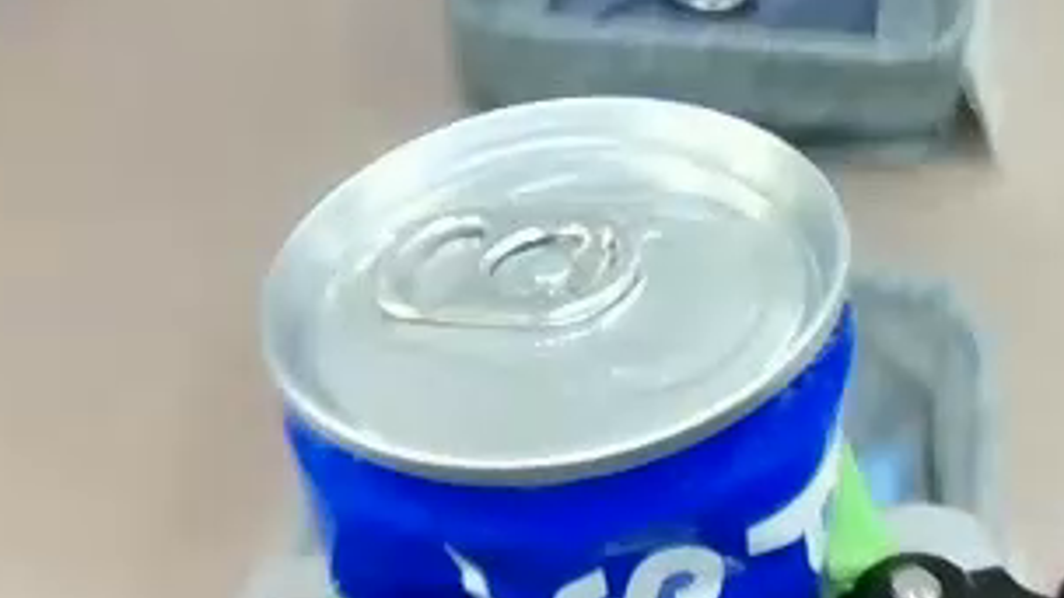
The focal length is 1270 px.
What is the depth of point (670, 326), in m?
0.105
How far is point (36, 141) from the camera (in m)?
0.602
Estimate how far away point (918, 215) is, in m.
0.537
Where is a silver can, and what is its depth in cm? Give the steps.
Pixel: (551, 292)
Edges: (269, 348), (845, 233)
Size in the image = √((845 - 269)² + (348 - 233)²) = 587 px
Actual size ≈ 5.2 cm
Distance from the camera = focal length · actual size / size in the image = 1270 · 5.2 / 587 = 11.3 cm
